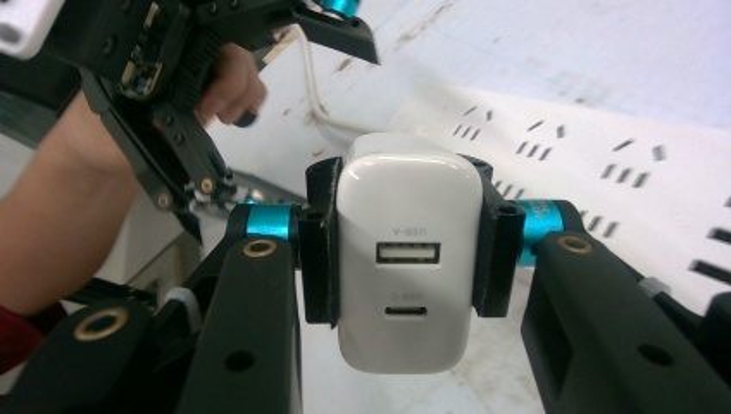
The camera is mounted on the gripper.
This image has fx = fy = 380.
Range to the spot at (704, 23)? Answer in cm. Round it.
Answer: ~20 cm
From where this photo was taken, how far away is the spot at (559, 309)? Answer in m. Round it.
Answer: ~0.07 m
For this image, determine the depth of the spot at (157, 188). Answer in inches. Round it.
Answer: ~7 in
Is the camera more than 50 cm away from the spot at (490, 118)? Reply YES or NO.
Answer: NO
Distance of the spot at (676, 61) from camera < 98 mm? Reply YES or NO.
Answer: NO
